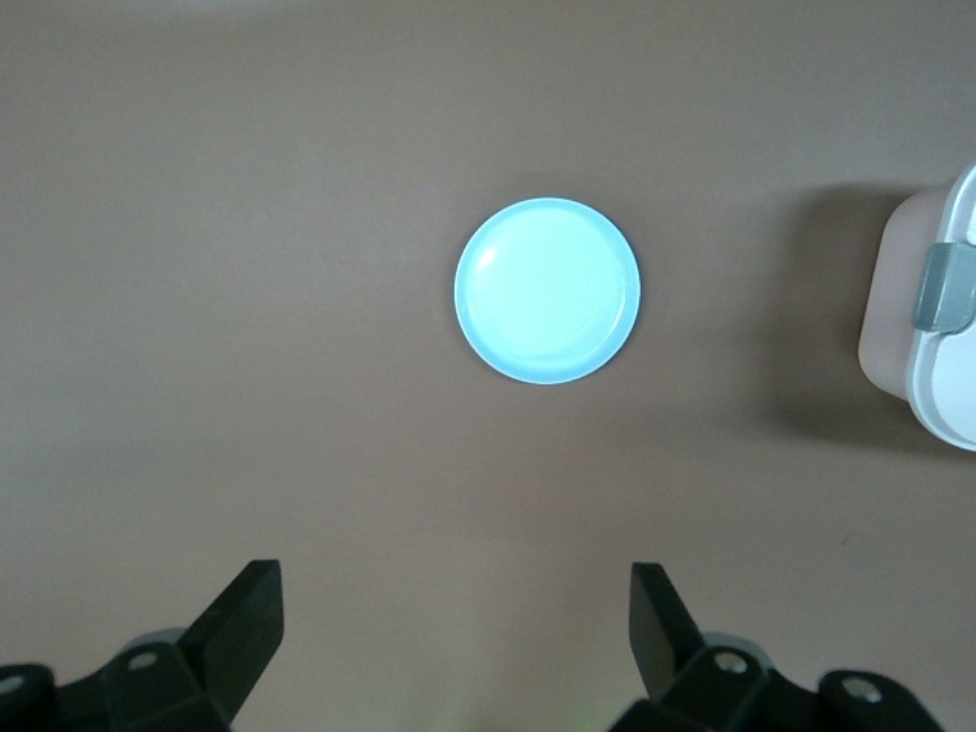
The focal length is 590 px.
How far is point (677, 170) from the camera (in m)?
0.581
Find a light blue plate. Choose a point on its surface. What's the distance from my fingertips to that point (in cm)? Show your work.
Where the fingertips would meet: pixel (455, 596), depth ≈ 16.4 cm
Light blue plate: pixel (546, 282), depth ≈ 60.3 cm
Ahead = object depth - fingertip depth = 60.3 - 16.4 = 43.9 cm
Right of the fingertips ≈ 6.5 cm
Down from the fingertips ≈ -15.4 cm
Straight-line distance = √(ahead² + right² + down²) = √(43.9² + 6.5² + (-15.4)²) = 47.0 cm
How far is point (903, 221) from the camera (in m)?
0.523
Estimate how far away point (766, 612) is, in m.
0.644
